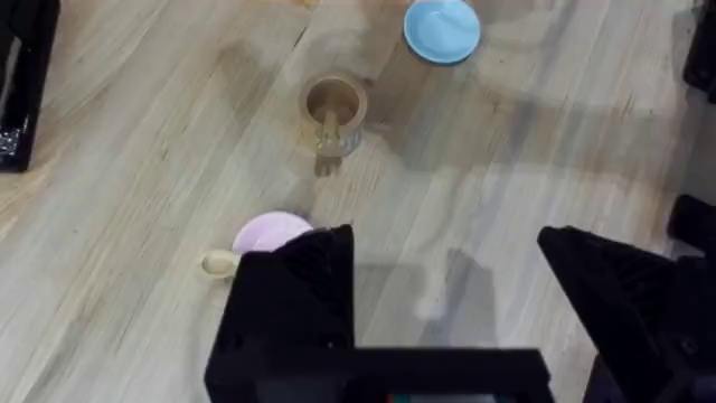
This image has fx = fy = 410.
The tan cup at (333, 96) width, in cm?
5.3 centimeters
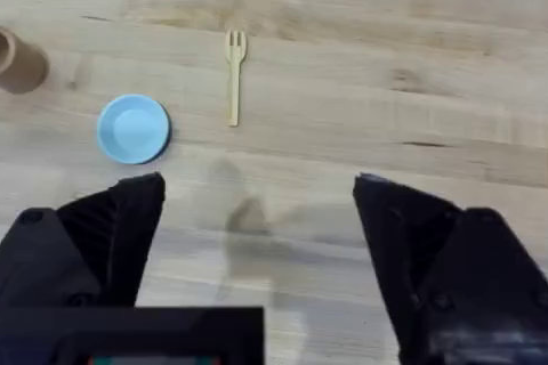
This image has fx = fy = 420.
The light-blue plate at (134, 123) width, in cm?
7.9 centimeters
